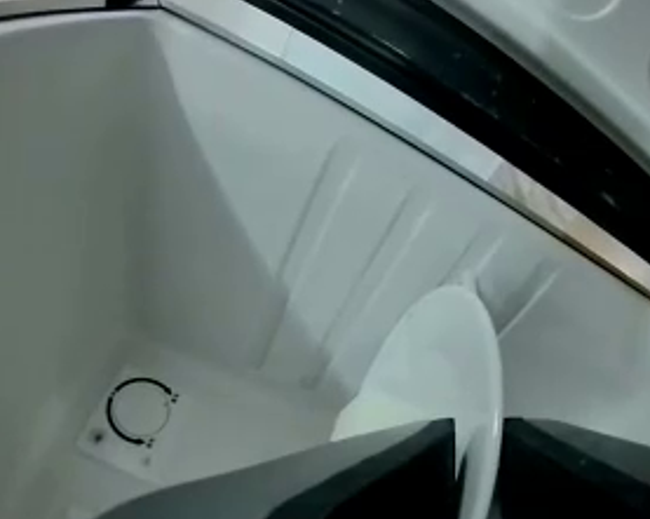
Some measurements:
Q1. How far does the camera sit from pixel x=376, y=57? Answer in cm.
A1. 13.8 cm from the camera.

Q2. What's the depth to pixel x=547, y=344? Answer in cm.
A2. It's about 19.9 cm away.

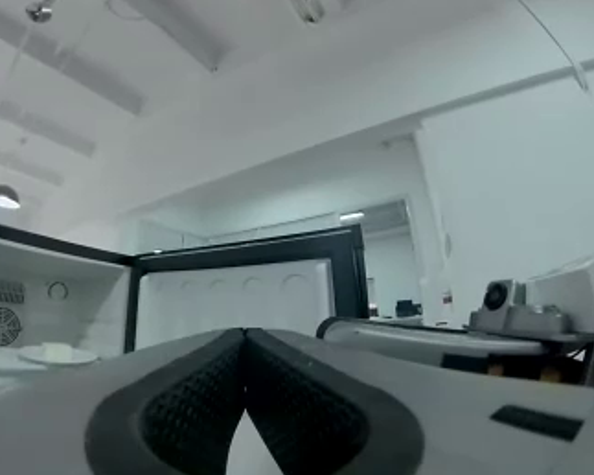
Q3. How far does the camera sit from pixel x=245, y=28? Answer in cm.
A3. 247.6 cm from the camera.

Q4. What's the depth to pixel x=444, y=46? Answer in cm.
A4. It's about 193.9 cm away.

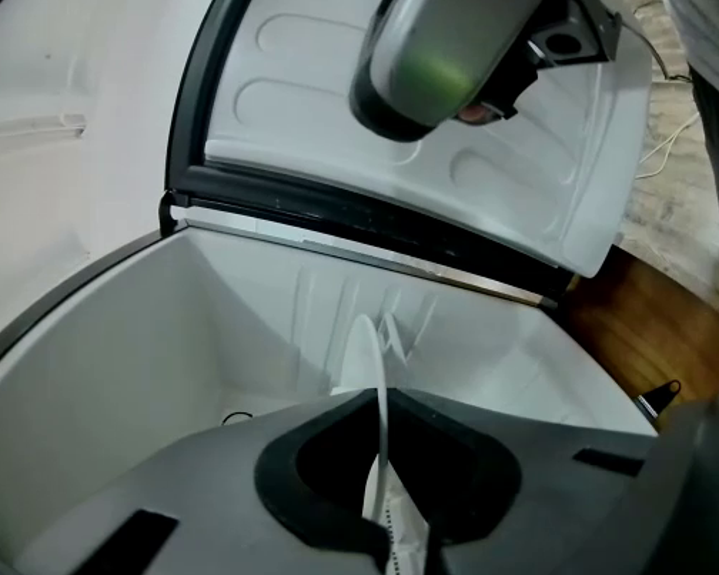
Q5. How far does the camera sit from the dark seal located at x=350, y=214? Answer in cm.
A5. 16.8 cm from the camera.

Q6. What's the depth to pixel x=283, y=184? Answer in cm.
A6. It's about 15.2 cm away.

